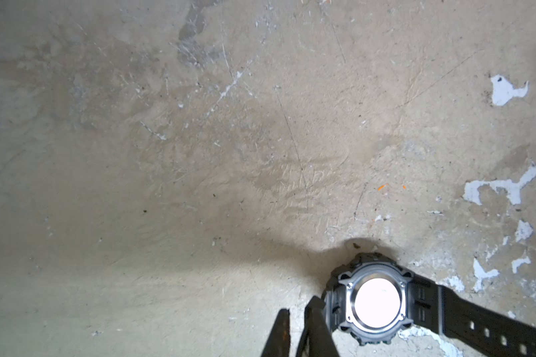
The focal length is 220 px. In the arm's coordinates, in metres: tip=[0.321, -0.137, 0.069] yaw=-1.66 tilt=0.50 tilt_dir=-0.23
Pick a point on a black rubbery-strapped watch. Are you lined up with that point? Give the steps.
Black rubbery-strapped watch: at (499, 341)
Spot straight below the gripper: (294, 277)
Error right in the image ~ 0.092 m
Error up in the image ~ -0.013 m
Image right, in the arm's axes = (cos(yaw), sin(yaw)) = (cos(-1.66), sin(-1.66)) = (-0.089, -0.996)
Image up, in the arm's axes = (-sin(yaw), cos(yaw)) = (0.996, -0.089)
Move = error right * image right + error up * image up = 0.092 * (-0.089, -0.996) + (-0.013) * (0.996, -0.089) = (-0.021, -0.090) m
Target = tip + move = (0.321, -0.137) + (-0.021, -0.090) = (0.300, -0.227) m
Length of the move = sqrt((-0.021)**2 + (-0.090)**2) = 0.092 m
Lined up (within 0.02 m)? 0.092 >= 0.02, so no
